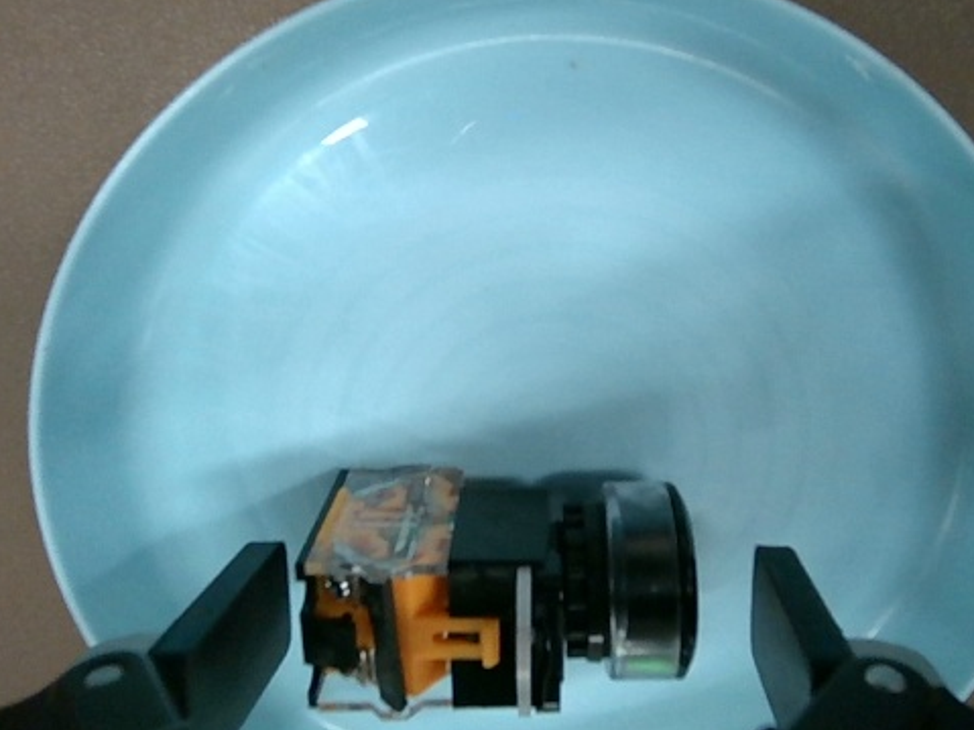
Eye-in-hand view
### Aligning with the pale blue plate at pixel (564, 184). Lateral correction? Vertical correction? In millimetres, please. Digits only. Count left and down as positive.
[-9, -83]

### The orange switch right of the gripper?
nope

